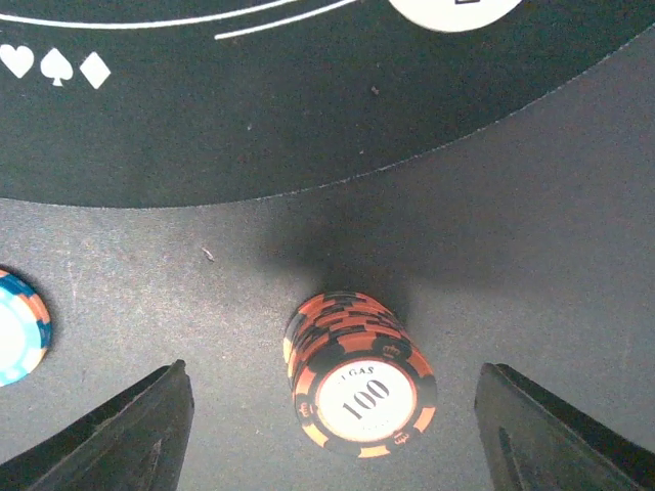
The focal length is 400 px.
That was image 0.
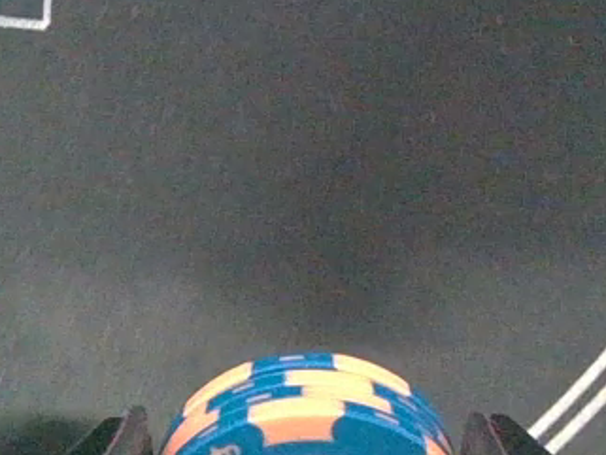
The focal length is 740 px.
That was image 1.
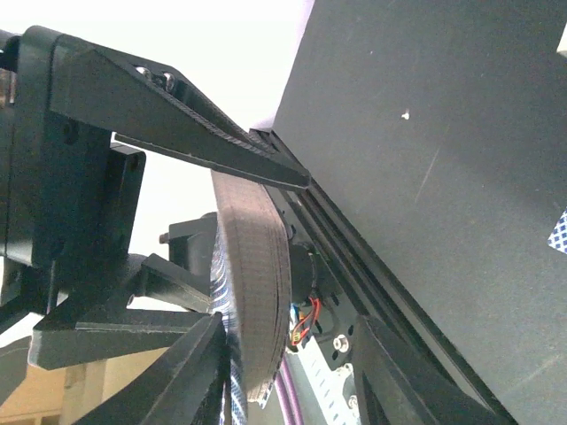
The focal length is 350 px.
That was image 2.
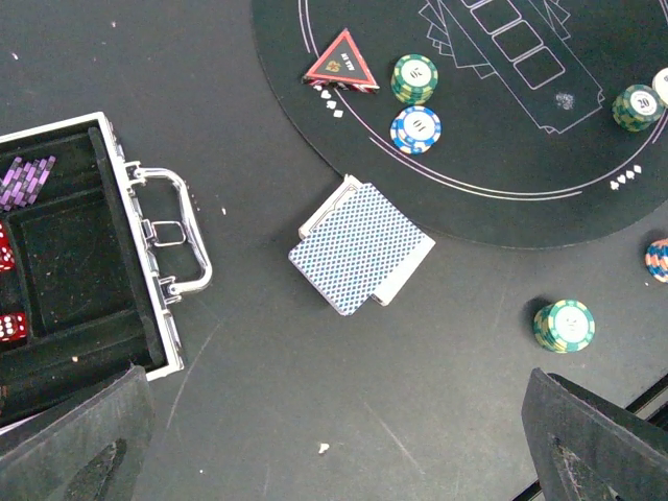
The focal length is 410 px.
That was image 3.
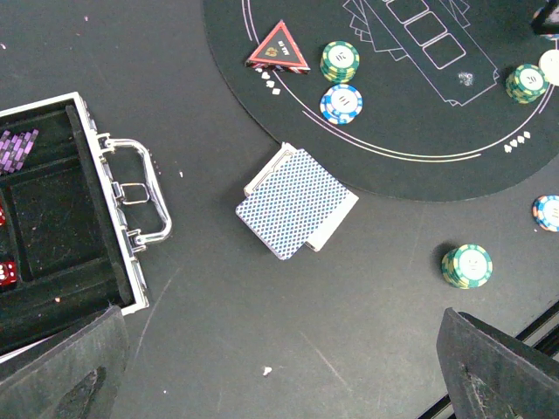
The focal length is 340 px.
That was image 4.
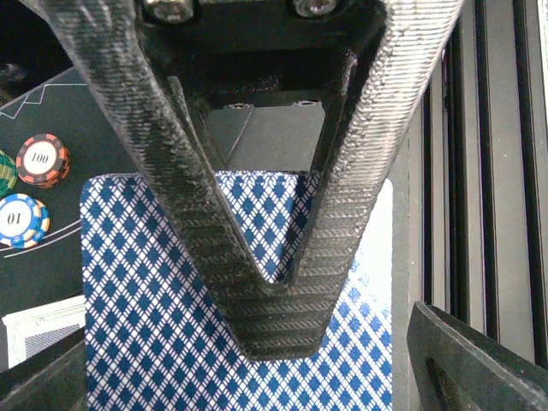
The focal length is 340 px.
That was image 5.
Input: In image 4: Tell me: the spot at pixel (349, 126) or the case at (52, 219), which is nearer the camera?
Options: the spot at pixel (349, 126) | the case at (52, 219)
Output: the case at (52, 219)
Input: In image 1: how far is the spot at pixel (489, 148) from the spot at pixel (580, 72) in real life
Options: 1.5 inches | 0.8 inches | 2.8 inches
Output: 0.8 inches
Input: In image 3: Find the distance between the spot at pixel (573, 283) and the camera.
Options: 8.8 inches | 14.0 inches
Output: 14.0 inches
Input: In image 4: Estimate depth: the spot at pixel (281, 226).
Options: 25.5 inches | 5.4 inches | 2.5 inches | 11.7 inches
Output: 11.7 inches
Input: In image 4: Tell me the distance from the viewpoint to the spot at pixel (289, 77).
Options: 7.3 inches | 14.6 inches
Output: 14.6 inches
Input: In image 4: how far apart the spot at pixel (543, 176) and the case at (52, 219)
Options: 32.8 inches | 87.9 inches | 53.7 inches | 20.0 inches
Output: 20.0 inches
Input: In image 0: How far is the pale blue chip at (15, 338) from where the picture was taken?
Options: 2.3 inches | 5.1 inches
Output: 5.1 inches
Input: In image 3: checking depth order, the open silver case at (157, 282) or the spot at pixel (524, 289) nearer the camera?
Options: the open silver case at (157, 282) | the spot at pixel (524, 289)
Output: the open silver case at (157, 282)
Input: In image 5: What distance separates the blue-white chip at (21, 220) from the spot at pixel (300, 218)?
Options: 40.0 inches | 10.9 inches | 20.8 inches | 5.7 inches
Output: 10.9 inches
